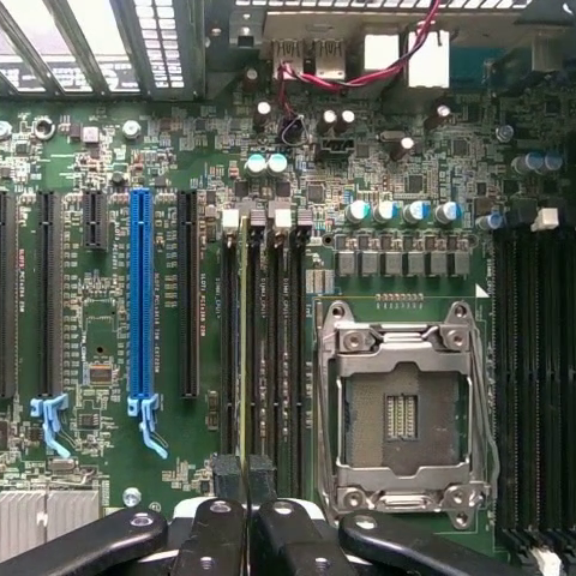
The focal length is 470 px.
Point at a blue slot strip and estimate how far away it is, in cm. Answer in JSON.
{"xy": [143, 401], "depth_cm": 20.3}
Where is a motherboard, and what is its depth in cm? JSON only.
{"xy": [151, 288], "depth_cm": 21.2}
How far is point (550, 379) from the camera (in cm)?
21.3
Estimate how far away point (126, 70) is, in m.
0.189
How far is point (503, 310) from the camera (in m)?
0.214
